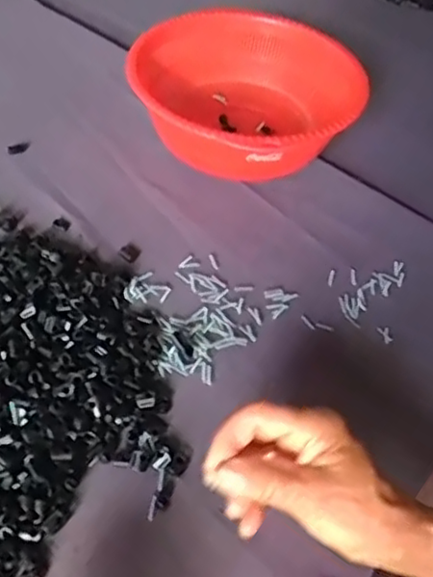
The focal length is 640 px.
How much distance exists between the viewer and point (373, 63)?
3.418 feet

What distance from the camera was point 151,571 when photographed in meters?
0.404

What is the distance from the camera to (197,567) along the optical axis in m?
0.411

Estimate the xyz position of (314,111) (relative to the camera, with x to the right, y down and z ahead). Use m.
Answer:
(0.108, -0.196, 0.714)

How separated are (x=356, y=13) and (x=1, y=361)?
0.846 meters

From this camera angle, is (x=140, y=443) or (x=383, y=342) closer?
(x=140, y=443)

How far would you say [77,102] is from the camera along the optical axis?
0.713 metres

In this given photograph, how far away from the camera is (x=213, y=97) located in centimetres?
73.5

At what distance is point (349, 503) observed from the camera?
350 mm

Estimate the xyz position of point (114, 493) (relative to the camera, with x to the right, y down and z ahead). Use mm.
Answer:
(-69, 137, 432)

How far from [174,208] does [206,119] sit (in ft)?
0.518

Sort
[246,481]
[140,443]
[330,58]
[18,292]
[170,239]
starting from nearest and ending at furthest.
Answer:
[246,481], [140,443], [18,292], [170,239], [330,58]

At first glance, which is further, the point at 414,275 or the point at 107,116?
the point at 107,116

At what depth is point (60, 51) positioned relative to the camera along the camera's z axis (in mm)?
781

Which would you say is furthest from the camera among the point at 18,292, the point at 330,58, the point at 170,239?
the point at 330,58

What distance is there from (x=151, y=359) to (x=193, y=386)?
39 millimetres

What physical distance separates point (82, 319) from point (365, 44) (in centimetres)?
76.8

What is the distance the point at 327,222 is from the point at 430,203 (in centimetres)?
54.3

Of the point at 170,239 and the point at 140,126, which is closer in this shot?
the point at 170,239

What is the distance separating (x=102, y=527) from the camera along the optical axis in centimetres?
41.8

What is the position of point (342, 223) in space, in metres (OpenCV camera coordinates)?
(0.123, -0.063, 0.636)

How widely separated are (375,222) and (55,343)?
33.6 centimetres

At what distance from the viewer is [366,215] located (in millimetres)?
648
